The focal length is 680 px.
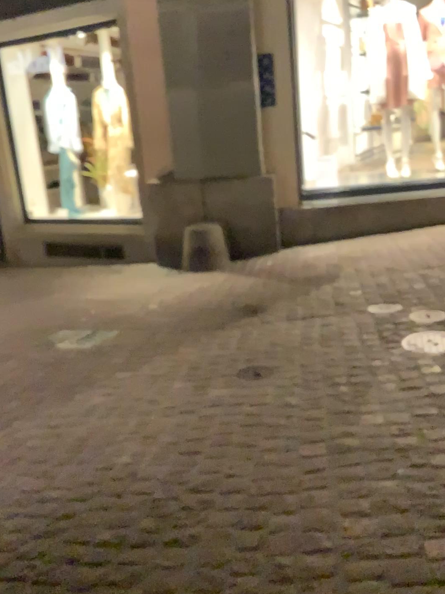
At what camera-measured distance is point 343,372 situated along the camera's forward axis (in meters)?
3.28

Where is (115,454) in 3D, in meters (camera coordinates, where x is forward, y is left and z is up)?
(2.78, 0.44, -0.64)

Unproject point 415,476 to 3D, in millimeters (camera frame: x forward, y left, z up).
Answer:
(2281, -649, -601)

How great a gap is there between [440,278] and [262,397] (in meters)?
2.00

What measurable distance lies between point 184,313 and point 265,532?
2752 millimetres

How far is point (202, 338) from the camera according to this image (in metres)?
4.14

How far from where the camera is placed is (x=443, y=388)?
2936mm

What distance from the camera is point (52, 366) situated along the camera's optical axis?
159 inches

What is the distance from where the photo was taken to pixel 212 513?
225cm

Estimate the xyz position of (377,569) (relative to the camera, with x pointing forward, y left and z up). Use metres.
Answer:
(1.85, -0.42, -0.74)

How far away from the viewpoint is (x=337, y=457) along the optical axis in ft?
8.18

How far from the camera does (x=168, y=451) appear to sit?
274 cm

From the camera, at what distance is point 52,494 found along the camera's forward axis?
8.23 feet

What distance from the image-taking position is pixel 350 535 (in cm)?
202

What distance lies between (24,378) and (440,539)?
2613mm

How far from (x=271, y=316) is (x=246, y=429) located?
1589 mm
